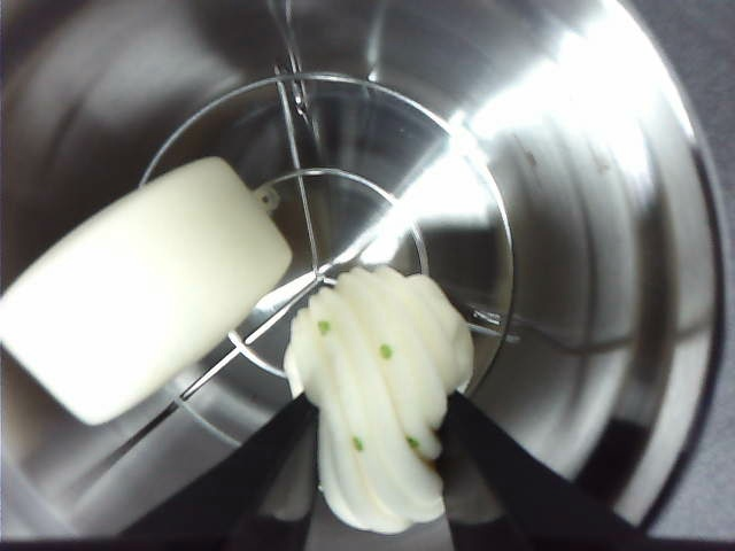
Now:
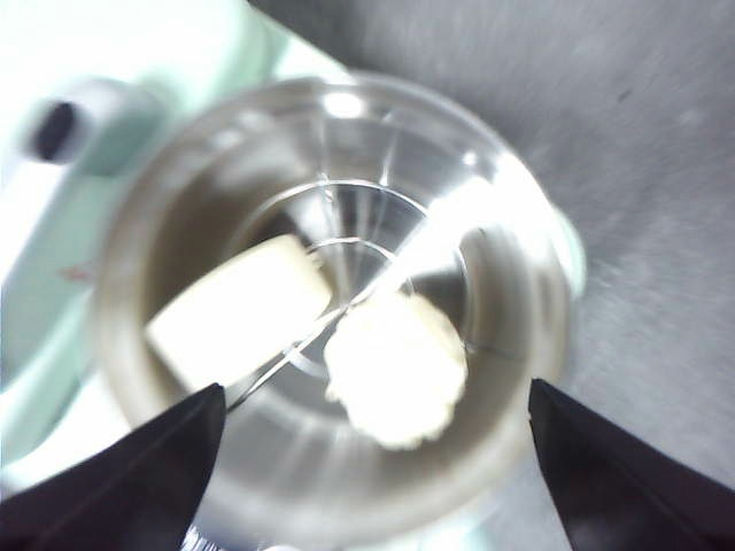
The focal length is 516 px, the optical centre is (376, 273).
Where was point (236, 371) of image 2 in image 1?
[133, 385]
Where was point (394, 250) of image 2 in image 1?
[395, 188]
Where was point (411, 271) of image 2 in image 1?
[419, 218]
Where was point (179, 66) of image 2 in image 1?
out of view
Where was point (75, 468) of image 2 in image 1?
on the gripper
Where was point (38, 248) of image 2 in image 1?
out of view
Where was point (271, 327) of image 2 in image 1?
[185, 319]
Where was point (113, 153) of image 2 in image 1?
out of view
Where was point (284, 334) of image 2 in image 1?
[209, 328]
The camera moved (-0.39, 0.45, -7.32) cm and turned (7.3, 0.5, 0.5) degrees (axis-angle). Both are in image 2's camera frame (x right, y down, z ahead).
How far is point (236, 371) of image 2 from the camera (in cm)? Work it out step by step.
In image 1: (133, 385)
Lens distortion: small
Corrected for the turn = (133, 385) rotated by (-7.3, -0.5, -0.5) degrees = (120, 459)
Disparity in x = 120 − 236 = -116 px
Pixels from centre = 120 − 376 = -256 px
Depth = (focal length × move right − pixels from centre × move ahead) ÷ disparity = (516 × (-0.39) − (-256) × (-7.32)) ÷ (-116) = (-201.24 − 1873.92) ÷ (-116) = -2075.16 ÷ (-116) = 17.9 cm
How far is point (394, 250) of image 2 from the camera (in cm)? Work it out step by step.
In image 1: (395, 188)
Lens distortion: small
Corrected for the turn = (395, 188) rotated by (-7.3, -0.5, -0.5) degrees = (390, 254)
Disparity in x = 390 − 394 = -4 px, too small to triangulate
Depth by eye ≈ 23.0 cm
